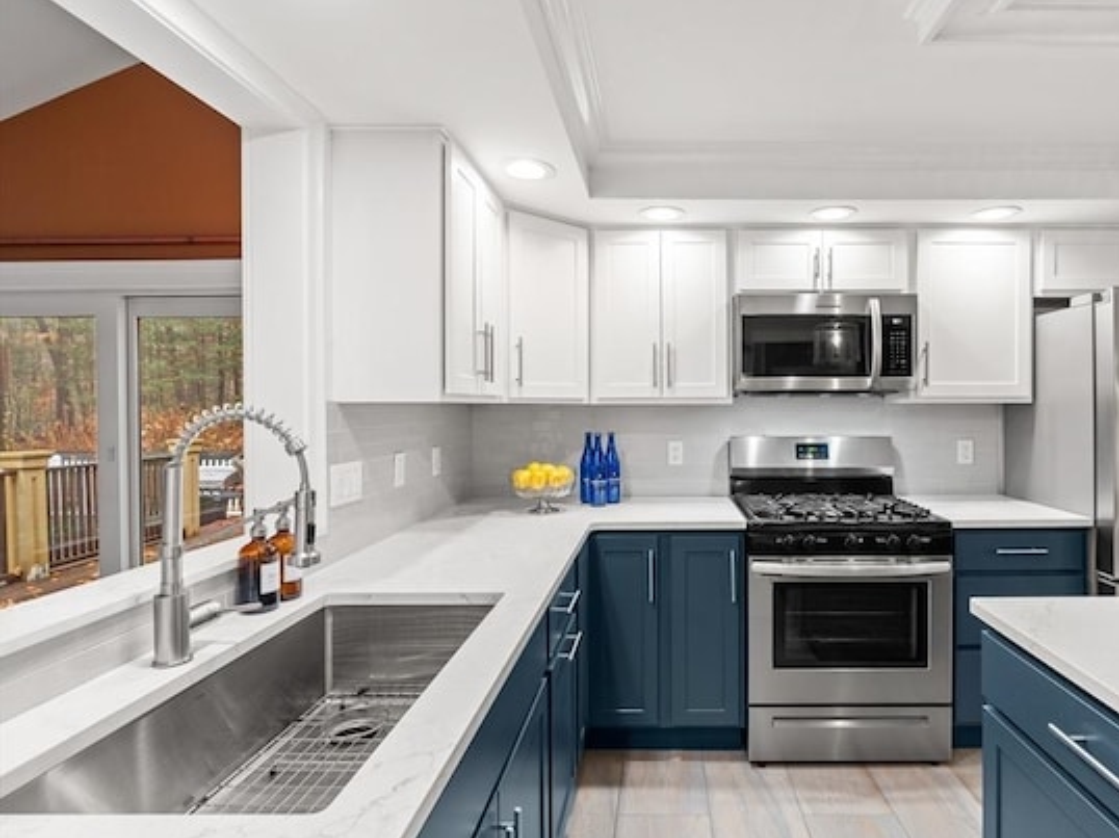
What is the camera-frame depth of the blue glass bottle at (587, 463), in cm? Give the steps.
Edge pixels: (588, 431), (586, 504)
Physical span parallel to the image plane ≈ 32.3 cm
Span in pixels = √((588 - 586)² + (504 - 431)²) = 73 px
Focal length ≈ 790 px
Distance = focal length × physical span / span in pixels = 790 × 32.3 / 73 = 349.5 cm
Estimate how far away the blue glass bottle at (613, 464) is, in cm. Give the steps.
Edge pixels: (611, 432), (615, 504)
Physical span parallel to the image plane ≈ 31.8 cm
Span in pixels = √((615 - 611)² + (504 - 432)²) = 72 px
Distance = focal length × physical span / span in pixels = 790 × 31.8 / 72 = 348.9 cm
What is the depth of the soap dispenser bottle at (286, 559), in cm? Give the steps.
Edge pixels: (281, 508), (297, 599)
Physical span parallel to the image plane ≈ 20.4 cm
Span in pixels = √((297 - 281)² + (599 - 508)²) = 92 px
Distance = focal length × physical span / span in pixels = 790 × 20.4 / 92 = 175.2 cm
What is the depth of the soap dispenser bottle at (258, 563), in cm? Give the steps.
Edge pixels: (258, 514), (258, 611)
Physical span parallel to the image plane ≈ 20.7 cm
Span in pixels = 611 - 514 = 97 px
Distance = focal length × physical span / span in pixels = 790 × 20.7 / 97 = 168.6 cm
